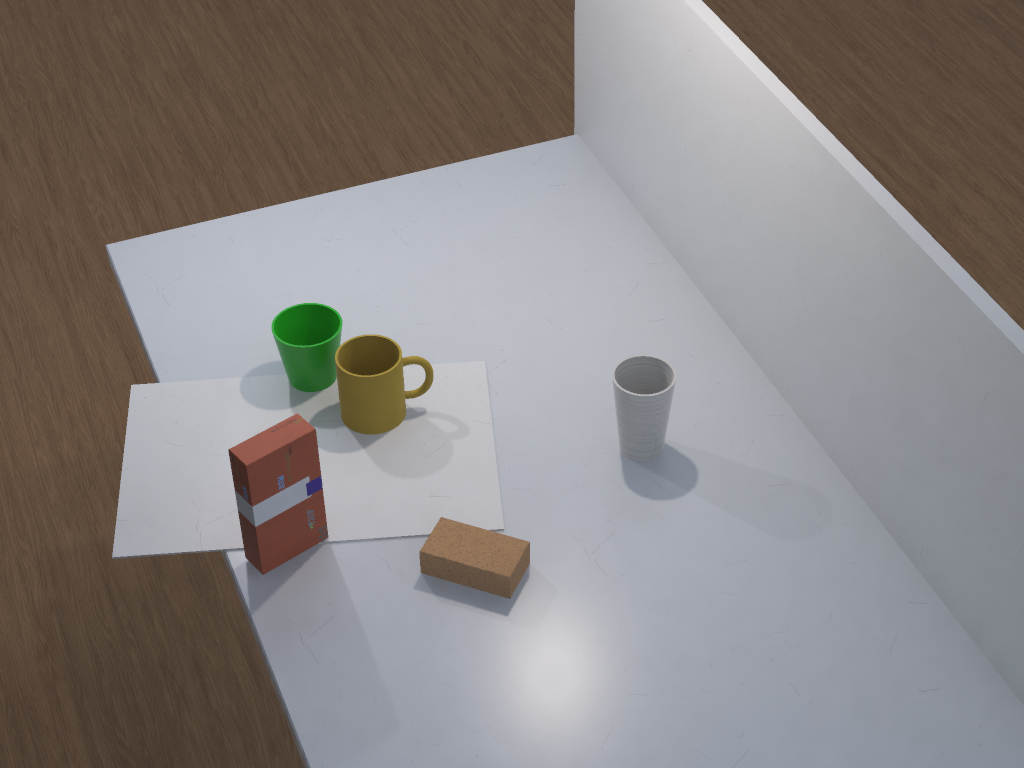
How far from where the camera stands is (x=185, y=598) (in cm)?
302.8

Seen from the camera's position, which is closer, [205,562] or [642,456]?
[642,456]

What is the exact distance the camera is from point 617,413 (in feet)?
7.137

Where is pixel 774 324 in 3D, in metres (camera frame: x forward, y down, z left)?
(2.259, -0.072, -0.320)

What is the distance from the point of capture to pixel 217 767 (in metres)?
2.766

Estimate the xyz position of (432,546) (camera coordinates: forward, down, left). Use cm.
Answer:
(205.7, 18.0, 8.8)

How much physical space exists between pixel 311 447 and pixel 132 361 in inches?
61.40

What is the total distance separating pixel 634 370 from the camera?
7.180 feet

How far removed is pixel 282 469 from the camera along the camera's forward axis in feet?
6.577

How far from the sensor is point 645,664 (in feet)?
6.456

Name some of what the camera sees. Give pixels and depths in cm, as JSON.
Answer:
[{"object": "mug", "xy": [375, 383], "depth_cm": 219.7}]

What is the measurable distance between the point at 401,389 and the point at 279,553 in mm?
276

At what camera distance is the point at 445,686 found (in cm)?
195.0

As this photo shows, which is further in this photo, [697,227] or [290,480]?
[697,227]

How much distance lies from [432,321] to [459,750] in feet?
2.301

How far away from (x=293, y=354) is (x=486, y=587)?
1.356ft

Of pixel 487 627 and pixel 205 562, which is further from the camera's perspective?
pixel 205 562

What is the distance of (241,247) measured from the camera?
254.9 cm
